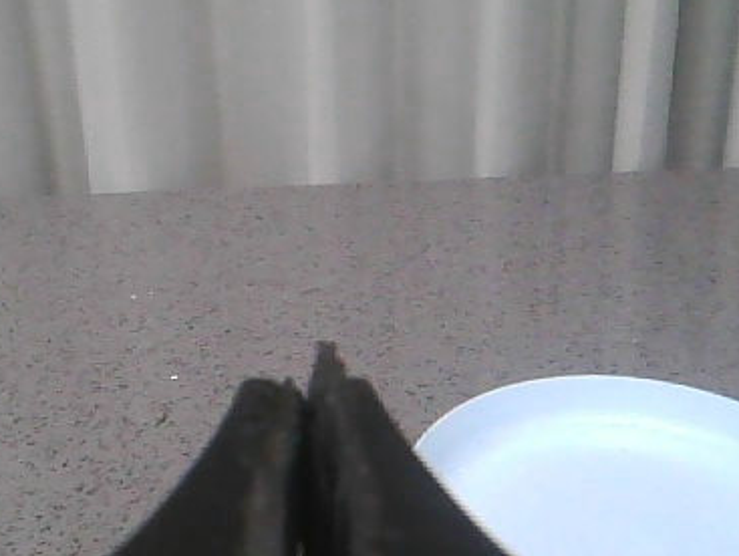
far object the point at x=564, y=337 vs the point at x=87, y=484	the point at x=564, y=337
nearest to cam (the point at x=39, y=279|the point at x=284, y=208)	the point at x=39, y=279
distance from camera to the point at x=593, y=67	0.76 metres
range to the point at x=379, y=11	0.73 metres
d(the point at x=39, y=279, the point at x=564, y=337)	0.33 metres
